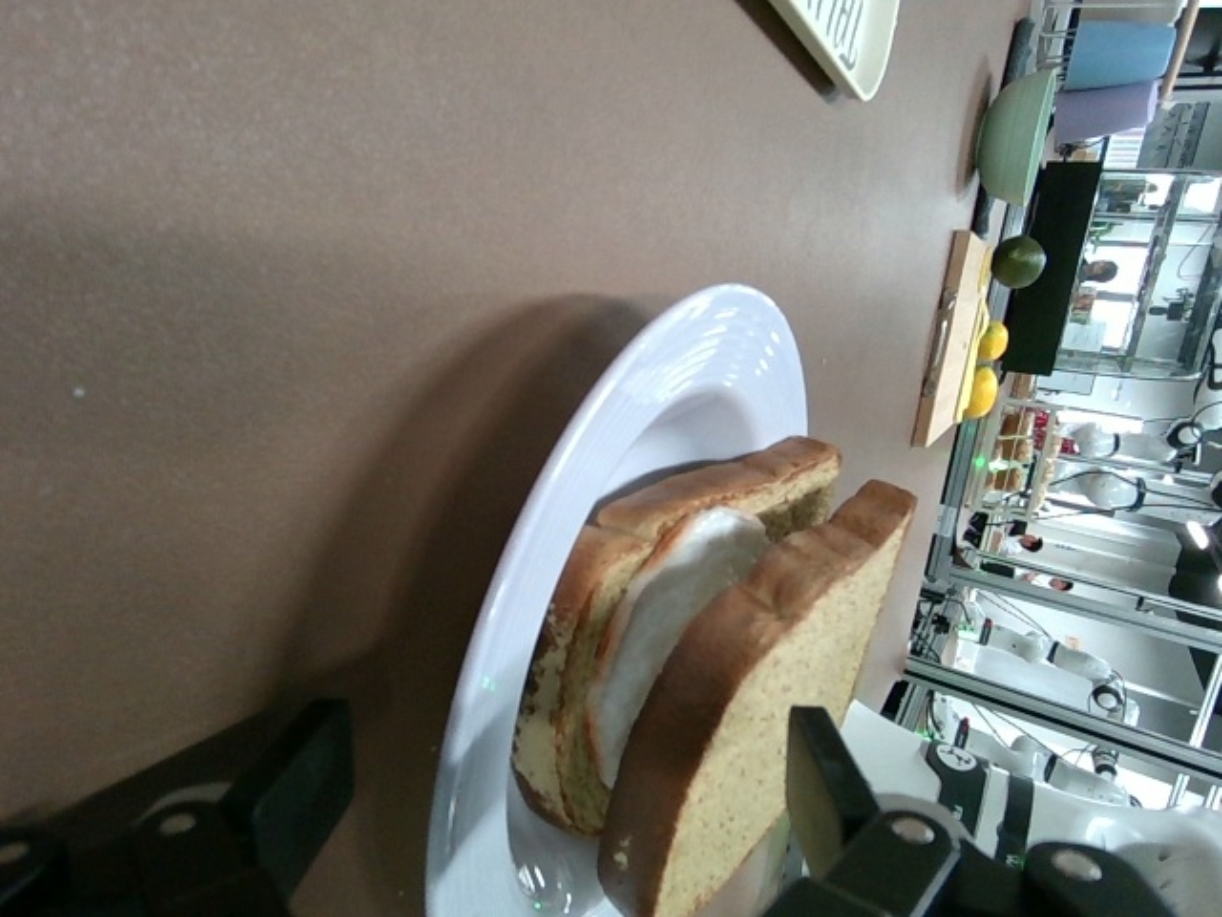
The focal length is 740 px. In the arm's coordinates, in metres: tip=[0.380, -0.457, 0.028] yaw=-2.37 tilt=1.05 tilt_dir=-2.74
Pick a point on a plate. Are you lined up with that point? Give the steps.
Plate: pixel (707, 386)
Going straight down, the gripper lands at: (442, 689)
Offset right in the image: about 0.087 m
Offset up in the image: about 0.058 m
Image right, in the arm's axes = (cos(yaw), sin(yaw)) = (cos(-2.37), sin(-2.37)) = (-0.717, -0.697)
Image up, in the arm's axes = (-sin(yaw), cos(yaw)) = (0.697, -0.717)
Move = offset right * image right + offset up * image up = 0.087 * (-0.717, -0.697) + 0.058 * (0.697, -0.717) = (-0.022, -0.102) m
New position = tip + move = (0.380, -0.457) + (-0.022, -0.102) = (0.358, -0.559) m
Length of the move = sqrt((-0.022)^2 + (-0.102)^2) = 0.104 m
Lined up (within 0.02 m)? 0.104 >= 0.02, so no
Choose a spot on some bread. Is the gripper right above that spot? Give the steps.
Bread: pixel (778, 640)
Going straight down, the gripper lands at: (442, 689)
Offset right in the image: about 0.045 m
Offset up in the image: about 0.011 m
Image right, in the arm's axes = (cos(yaw), sin(yaw)) = (cos(-2.37), sin(-2.37)) = (-0.717, -0.697)
Image up, in the arm's axes = (-sin(yaw), cos(yaw)) = (0.697, -0.717)
Move = offset right * image right + offset up * image up = 0.045 * (-0.717, -0.697) + 0.011 * (0.697, -0.717) = (-0.025, -0.039) m
New position = tip + move = (0.380, -0.457) + (-0.025, -0.039) = (0.355, -0.496) m
Length of the move = sqrt((-0.025)^2 + (-0.039)^2) = 0.046 m
Lined up (within 0.02 m)? 0.046 >= 0.02, so no
